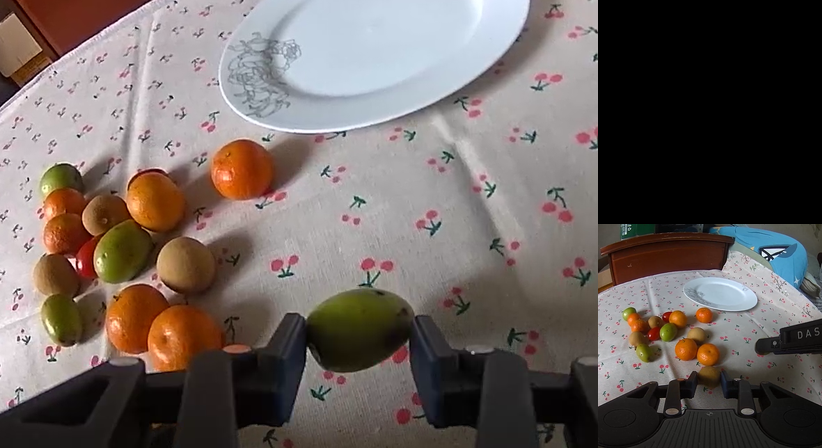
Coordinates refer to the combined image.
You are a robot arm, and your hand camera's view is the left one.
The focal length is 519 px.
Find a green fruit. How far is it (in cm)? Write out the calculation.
Position in the image: (358, 329)
Endpoints: (348, 290), (373, 367)
Size in pixels = √((373 - 348)² + (367 - 290)²) = 81 px
Actual size ≈ 2.2 cm
Distance = focal length × actual size / size in pixels = 519 × 2.2 / 81 = 14.1 cm
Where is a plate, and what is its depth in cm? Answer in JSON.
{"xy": [382, 29], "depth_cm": 31.8}
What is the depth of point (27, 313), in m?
0.277
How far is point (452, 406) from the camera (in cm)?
9.6
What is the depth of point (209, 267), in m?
0.235
